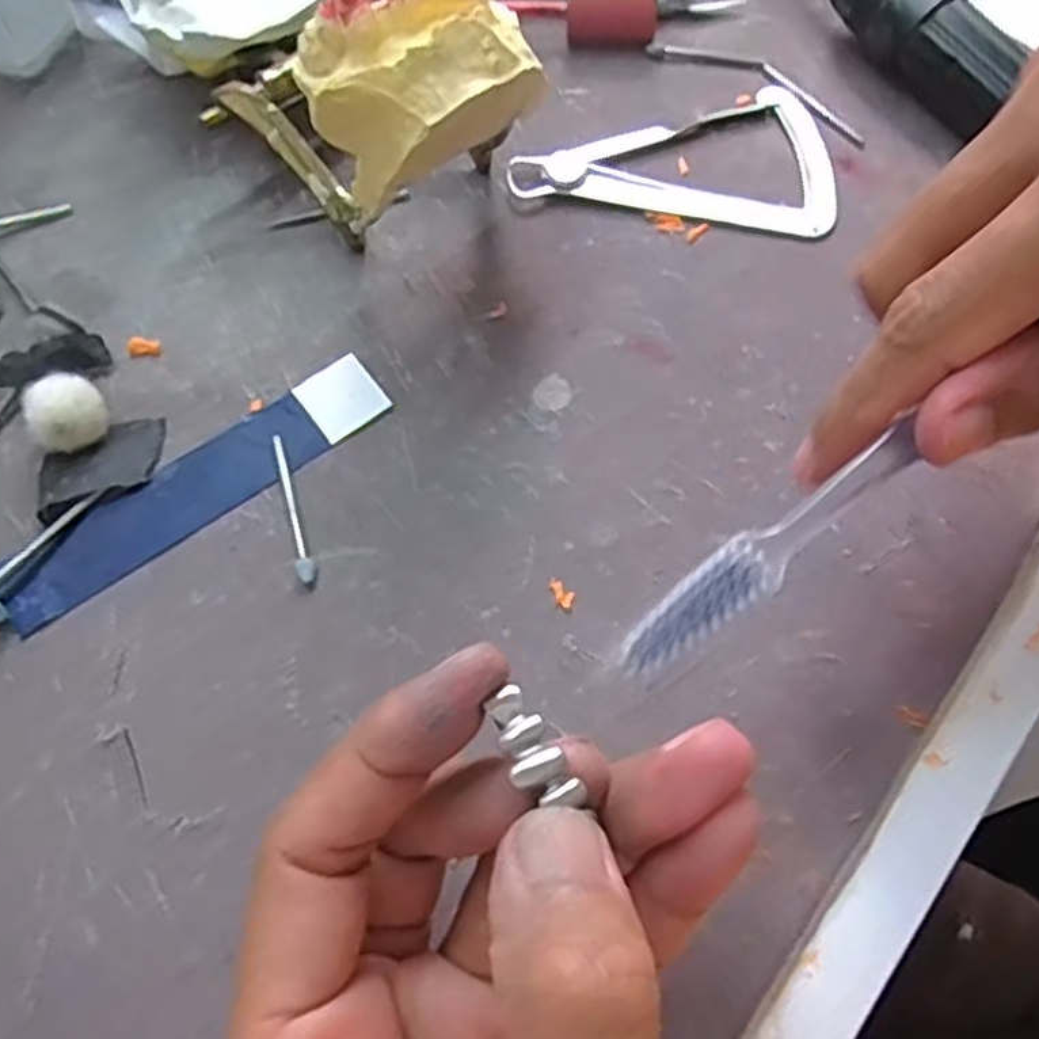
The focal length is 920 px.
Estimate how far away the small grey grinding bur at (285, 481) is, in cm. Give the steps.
Opposite edges: (273, 437), (310, 588)
Physical size ≈ 3.9 cm
Apparent size = √((310 - 273)² + (588 - 437)²) = 155 px
Distance from the camera = focal length × physical size / apparent size = 920 × 3.9 / 155 = 23.1 cm
